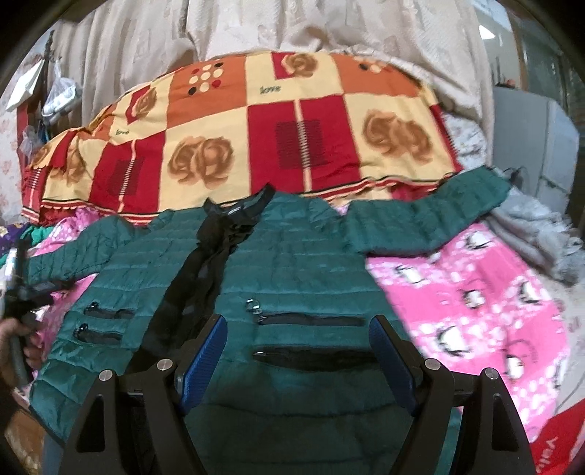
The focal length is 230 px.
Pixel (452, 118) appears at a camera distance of 19 inches.
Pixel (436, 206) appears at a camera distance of 15 inches.
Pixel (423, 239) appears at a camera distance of 14 inches.
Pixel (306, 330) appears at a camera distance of 8 inches.
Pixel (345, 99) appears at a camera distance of 19 inches.
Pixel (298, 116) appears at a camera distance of 19 inches.
